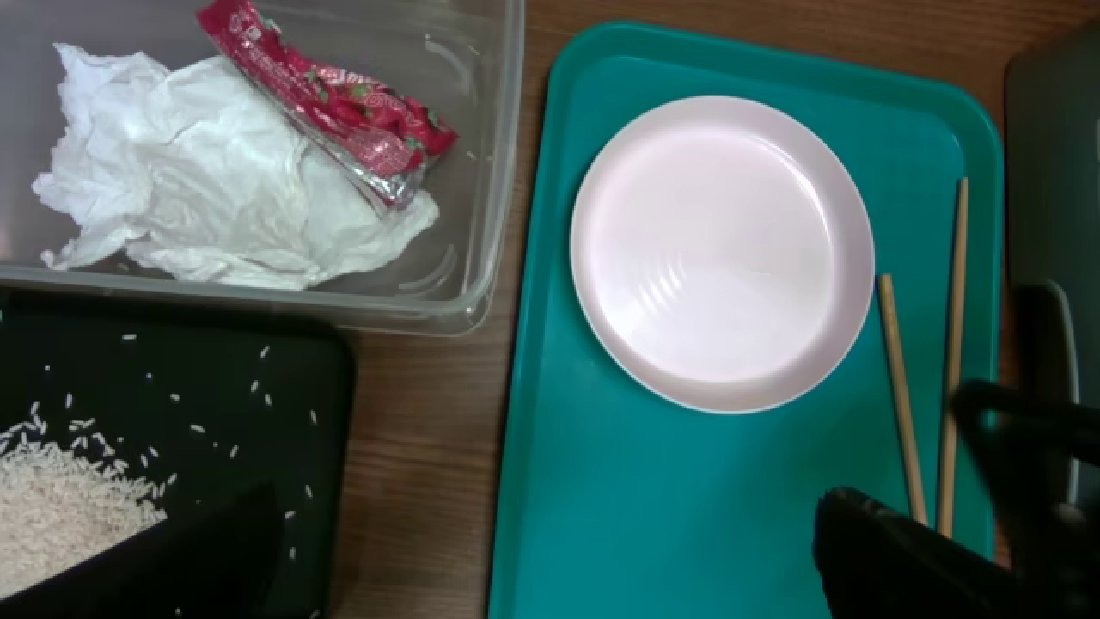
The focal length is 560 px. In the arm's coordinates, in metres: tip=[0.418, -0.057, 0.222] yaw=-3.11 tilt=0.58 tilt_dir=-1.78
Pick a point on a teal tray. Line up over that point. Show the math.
Teal tray: at (659, 496)
Going straight down, the gripper lands at: (486, 413)
Offset right in the picture ~ 0.102 m
Offset up in the picture ~ -0.048 m
Picture right, in the arm's axes = (cos(yaw), sin(yaw)) = (cos(-3.11), sin(-3.11)) = (-1.000, -0.032)
Picture up, in the arm's axes = (-sin(yaw), cos(yaw)) = (0.032, -1.000)
Move = offset right * picture right + offset up * picture up = 0.102 * (-1.000, -0.032) + (-0.048) * (0.032, -1.000) = (-0.104, 0.045) m
Goal = tip + move = (0.418, -0.057) + (-0.104, 0.045) = (0.314, -0.012) m
Distance to move = sqrt((-0.104)**2 + 0.045**2) = 0.113 m
Lined up to begin with (within 0.02 m)? 0.113 >= 0.02, so no
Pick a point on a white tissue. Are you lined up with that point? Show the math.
White tissue: at (189, 181)
Going straight down, the gripper lands at: (486, 413)
Offset right in the picture ~ -0.151 m
Offset up in the picture ~ 0.117 m
Picture right, in the arm's axes = (cos(yaw), sin(yaw)) = (cos(-3.11), sin(-3.11)) = (-1.000, -0.032)
Picture up, in the arm's axes = (-sin(yaw), cos(yaw)) = (0.032, -1.000)
Move = offset right * picture right + offset up * picture up = -0.151 * (-1.000, -0.032) + 0.117 * (0.032, -1.000) = (0.155, -0.112) m
Goal = tip + move = (0.418, -0.057) + (0.155, -0.112) = (0.573, -0.169) m
Distance to move = sqrt(0.155**2 + (-0.112)**2) = 0.191 m
Lined up (within 0.02 m)? 0.191 >= 0.02, so no
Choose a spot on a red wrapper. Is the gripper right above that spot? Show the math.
Red wrapper: at (372, 126)
Going straight down, the gripper lands at: (486, 413)
Offset right in the picture ~ -0.063 m
Offset up in the picture ~ 0.148 m
Picture right, in the arm's axes = (cos(yaw), sin(yaw)) = (cos(-3.11), sin(-3.11)) = (-1.000, -0.032)
Picture up, in the arm's axes = (-sin(yaw), cos(yaw)) = (0.032, -1.000)
Move = offset right * picture right + offset up * picture up = -0.063 * (-1.000, -0.032) + 0.148 * (0.032, -1.000) = (0.068, -0.146) m
Goal = tip + move = (0.418, -0.057) + (0.068, -0.146) = (0.486, -0.203) m
Distance to move = sqrt(0.068**2 + (-0.146)**2) = 0.161 m
Lined up (within 0.02 m)? 0.161 >= 0.02, so no
